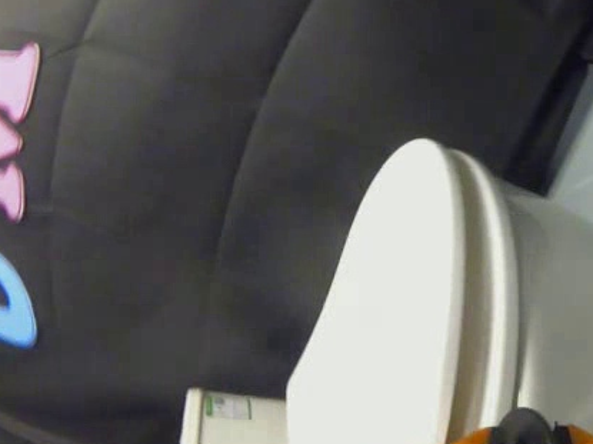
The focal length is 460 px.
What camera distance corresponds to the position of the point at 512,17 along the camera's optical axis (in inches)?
28.67

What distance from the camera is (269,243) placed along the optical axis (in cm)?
92.4

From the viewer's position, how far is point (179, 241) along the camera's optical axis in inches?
35.96

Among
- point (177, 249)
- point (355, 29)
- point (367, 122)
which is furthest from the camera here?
point (177, 249)

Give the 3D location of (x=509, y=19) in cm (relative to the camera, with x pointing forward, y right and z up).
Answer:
(73.0, 35.7, 45.2)

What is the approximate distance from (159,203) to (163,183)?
0.045m

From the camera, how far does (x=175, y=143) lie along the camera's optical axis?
0.823m

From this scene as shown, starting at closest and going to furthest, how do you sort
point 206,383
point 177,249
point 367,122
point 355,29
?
point 355,29
point 367,122
point 177,249
point 206,383

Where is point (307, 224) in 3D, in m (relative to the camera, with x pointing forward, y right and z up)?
(0.911, 0.023, -0.006)

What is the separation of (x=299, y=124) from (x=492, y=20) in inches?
16.43

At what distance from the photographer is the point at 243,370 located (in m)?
1.067

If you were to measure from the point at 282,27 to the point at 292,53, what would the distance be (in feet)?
0.186

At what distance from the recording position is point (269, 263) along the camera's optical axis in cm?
94.6

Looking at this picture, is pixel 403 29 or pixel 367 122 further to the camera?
pixel 367 122

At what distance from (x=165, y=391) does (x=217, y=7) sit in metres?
0.963

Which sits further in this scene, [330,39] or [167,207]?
[167,207]

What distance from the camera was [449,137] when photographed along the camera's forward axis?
0.844 m

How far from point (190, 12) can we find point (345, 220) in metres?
0.550

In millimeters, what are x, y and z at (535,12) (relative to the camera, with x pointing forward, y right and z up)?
(721, 408, 482)

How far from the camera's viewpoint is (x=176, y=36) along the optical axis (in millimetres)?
728

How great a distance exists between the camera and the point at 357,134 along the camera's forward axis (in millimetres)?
831

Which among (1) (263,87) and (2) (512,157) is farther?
(2) (512,157)

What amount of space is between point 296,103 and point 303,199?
206 mm
